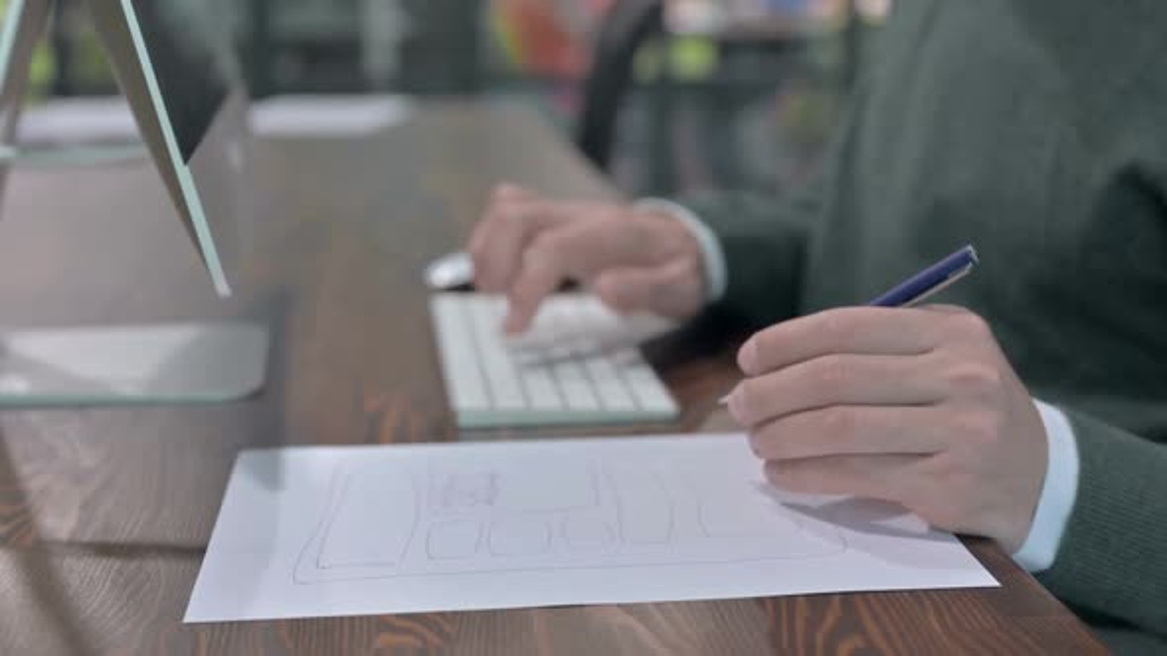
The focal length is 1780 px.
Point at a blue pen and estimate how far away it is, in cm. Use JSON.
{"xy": [924, 283], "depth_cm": 66.5}
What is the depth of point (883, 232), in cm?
96.9
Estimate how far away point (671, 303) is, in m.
0.93
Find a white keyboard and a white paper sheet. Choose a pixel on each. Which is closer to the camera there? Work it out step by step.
White keyboard: at (546, 364), depth: about 84.1 cm
White paper sheet: at (542, 530), depth: about 66.0 cm
Compare the depths: 66.0 < 84.1
Answer: white paper sheet
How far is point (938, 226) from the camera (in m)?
0.92
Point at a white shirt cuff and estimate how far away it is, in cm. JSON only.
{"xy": [1053, 492], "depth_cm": 66.9}
